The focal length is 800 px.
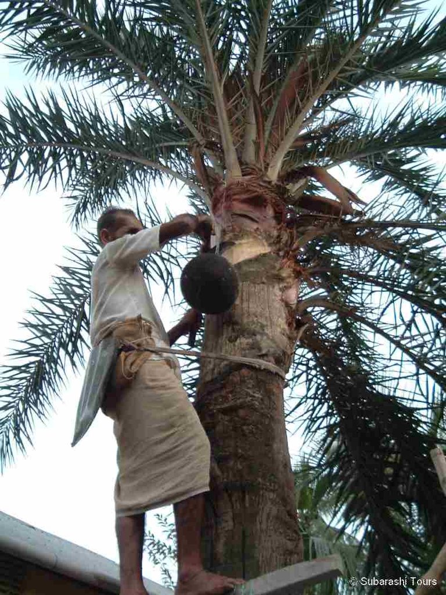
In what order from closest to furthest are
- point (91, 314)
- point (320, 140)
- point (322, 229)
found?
point (91, 314) < point (322, 229) < point (320, 140)

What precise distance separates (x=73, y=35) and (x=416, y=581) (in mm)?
4131

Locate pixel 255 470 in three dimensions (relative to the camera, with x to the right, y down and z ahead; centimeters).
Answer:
(12, 65, 298)

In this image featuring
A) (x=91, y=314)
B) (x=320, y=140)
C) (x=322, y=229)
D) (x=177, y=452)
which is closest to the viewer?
(x=177, y=452)

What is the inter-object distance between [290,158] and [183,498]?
322 centimetres

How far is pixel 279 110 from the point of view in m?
5.21

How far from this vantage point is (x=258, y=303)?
3668mm

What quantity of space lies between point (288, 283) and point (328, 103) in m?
1.94

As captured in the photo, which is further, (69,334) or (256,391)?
(69,334)

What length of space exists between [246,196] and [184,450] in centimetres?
175

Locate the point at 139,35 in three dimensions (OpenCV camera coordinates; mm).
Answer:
(-569, -1779, 5406)

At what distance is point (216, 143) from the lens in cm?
485

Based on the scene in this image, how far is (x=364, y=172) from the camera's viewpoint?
6.32m

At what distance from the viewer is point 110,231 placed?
12.3 ft

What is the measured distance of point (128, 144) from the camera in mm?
5570

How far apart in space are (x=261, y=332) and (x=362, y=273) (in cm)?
172

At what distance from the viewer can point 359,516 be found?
5207 millimetres

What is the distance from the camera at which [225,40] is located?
5109 millimetres

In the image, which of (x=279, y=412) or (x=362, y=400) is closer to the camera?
(x=279, y=412)

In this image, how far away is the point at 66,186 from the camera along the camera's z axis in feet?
19.2

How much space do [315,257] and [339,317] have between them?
0.62 metres

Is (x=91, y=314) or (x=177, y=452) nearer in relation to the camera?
(x=177, y=452)

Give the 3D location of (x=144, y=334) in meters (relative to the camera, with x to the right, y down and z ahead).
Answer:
(-0.32, 0.15, 3.22)
